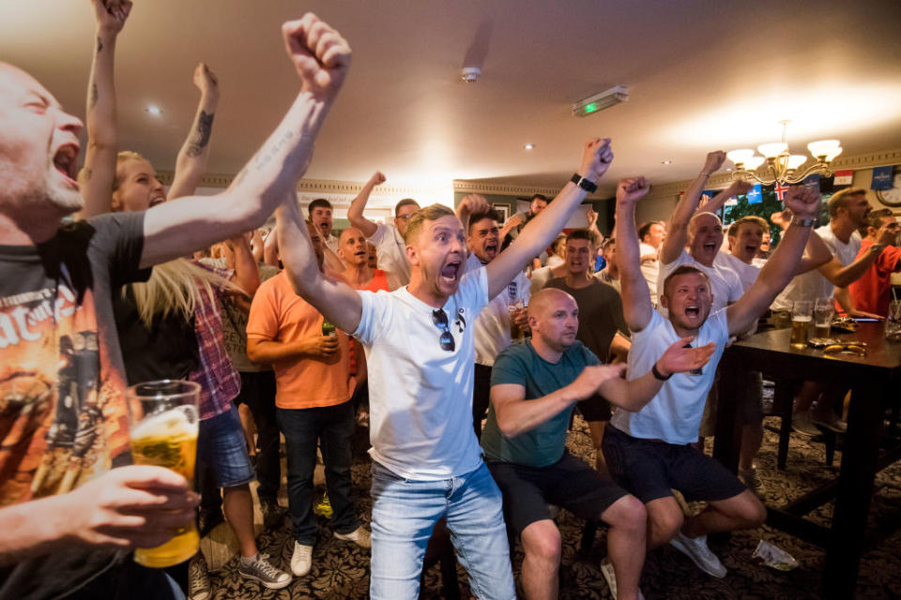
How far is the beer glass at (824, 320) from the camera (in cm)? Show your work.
Endpoints: (826, 297), (821, 338)
Real span: about 22.9 cm
Span in pixels = sqrt((826 - 821)^2 + (338 - 297)^2) = 41 px
Focal length: about 430 px
Depth = focal length * real span / span in pixels = 430 * 22.9 / 41 = 240.2 cm
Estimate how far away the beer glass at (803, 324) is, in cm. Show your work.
Endpoints: (803, 300), (799, 349)
Real span: about 24.9 cm
Span in pixels = sqrt((803 - 799)^2 + (349 - 300)^2) = 49 px
Depth = focal length * real span / span in pixels = 430 * 24.9 / 49 = 218.5 cm
